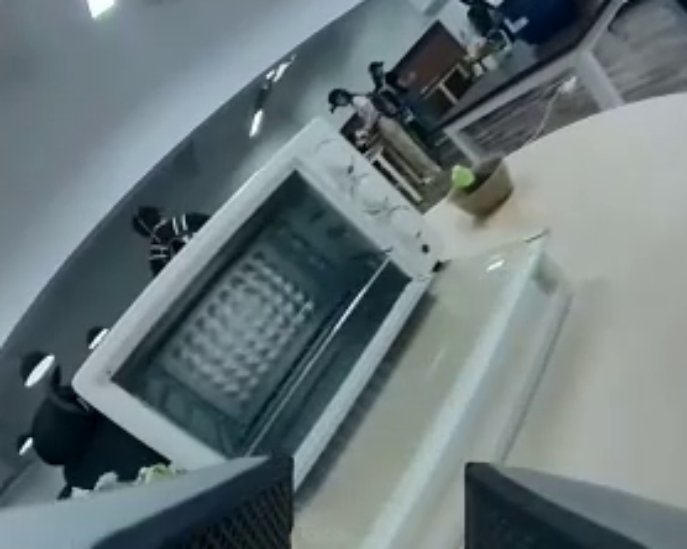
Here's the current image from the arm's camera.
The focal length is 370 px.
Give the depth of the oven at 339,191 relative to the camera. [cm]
46.0 cm
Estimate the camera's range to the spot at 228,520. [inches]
2.6 in
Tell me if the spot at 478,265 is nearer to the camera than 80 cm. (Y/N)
Y
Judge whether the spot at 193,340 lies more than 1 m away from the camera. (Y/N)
N
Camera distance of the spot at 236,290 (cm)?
64.1 cm
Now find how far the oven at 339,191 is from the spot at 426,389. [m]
0.257 m
